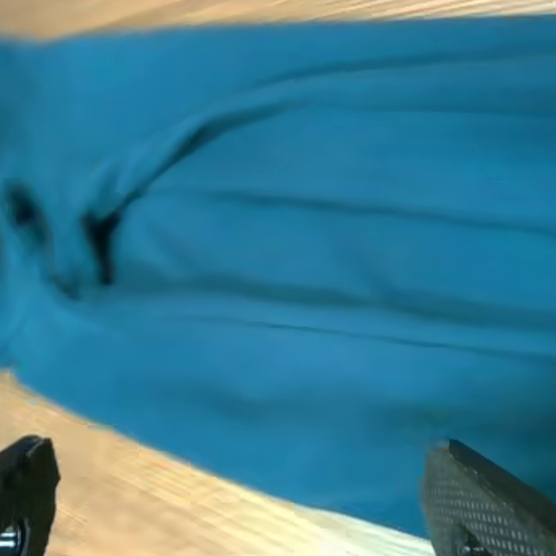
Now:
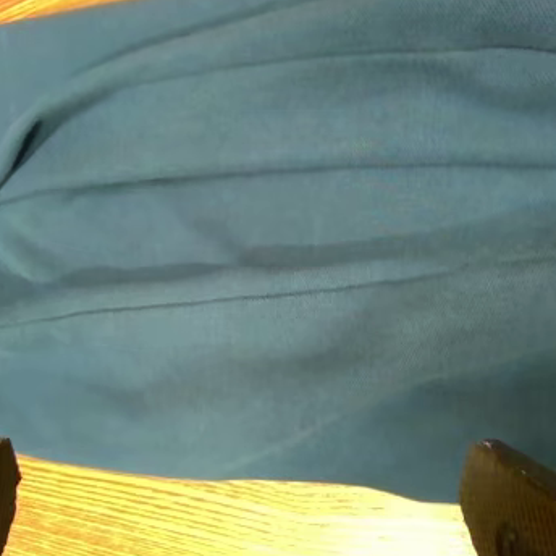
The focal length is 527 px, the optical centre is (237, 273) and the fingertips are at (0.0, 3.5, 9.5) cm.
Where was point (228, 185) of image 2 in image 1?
[391, 221]
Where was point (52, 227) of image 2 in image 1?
[197, 224]
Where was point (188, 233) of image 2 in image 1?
[334, 260]
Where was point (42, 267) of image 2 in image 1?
[179, 260]
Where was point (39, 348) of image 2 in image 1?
[159, 341]
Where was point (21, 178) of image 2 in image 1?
[176, 174]
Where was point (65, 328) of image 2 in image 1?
[187, 328]
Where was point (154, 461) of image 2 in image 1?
[252, 472]
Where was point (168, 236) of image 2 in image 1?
[313, 259]
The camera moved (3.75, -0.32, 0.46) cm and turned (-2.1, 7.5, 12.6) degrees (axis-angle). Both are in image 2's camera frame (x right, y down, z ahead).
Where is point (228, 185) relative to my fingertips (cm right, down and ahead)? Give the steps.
In image 1: (391, 221)
Lens distortion: small
Without the rotation = (391, 221) rotated by (2.1, -7.5, -12.6) degrees = (303, 179)
Shift in x = 303 − 228 = 75 px
Pixels from centre = 303 − 237 = 66 px
Depth = (focal length × move right − pixels from centre × move ahead) / shift = (527 × 3.75 − 66 × 0.46) / 75 = (1976.25 − 30.36) / 75 = 1945.89 / 75 = 25.9 cm
Right of the camera = (x − centre x) × depth / focal length = (228 − 237) × 25.9 / 527 = -0.4 cm
Down from the camera = (y − centre y) × depth / focal length = (185 − 273) × 25.9 / 527 = -4.3 cm
From the fingertips = (right, down, depth) − fingertips = (-0.4, -4.3, 25.9) − (0.0, 3.5, 9.5) = (-0.4, -7.8, 16.4) cm
Between the fingers? no
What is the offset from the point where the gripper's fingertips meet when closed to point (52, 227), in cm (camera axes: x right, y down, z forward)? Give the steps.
In image 1: (197, 224)
Lens distortion: small
Without the rotation = (197, 224) rotated by (2.1, -7.5, -12.6) degrees = (115, 221)
Shift in x = 115 − 52 = 63 px
Pixels from centre = 115 − 237 = -122 px
Depth = (focal length × move right − pixels from centre × move ahead) / shift = (527 × 3.75 − (-122) × 0.46) / 63 = (1976.25 − (-56.12)) / 63 = 2032.37 / 63 = 32.3 cm
Right of the camera = (x − centre x) × depth / focal length = (52 − 237) × 32.3 / 527 = -11.3 cm
Down from the camera = (y − centre y) × depth / focal length = (227 − 273) × 32.3 / 527 = -2.8 cm
From the fingertips = (right, down, depth) − fingertips = (-11.3, -2.8, 32.3) − (0.0, 3.5, 9.5) = (-11.3, -6.3, 22.8) cm
Between the fingers? no
